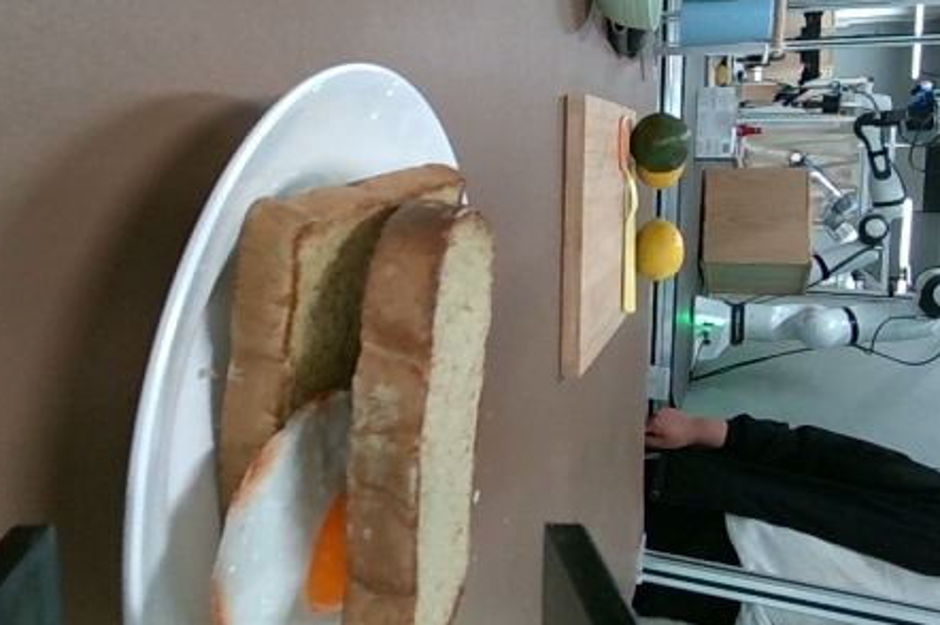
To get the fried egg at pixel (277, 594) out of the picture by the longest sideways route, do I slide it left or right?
Right.
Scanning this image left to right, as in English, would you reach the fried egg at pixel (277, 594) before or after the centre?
Before.
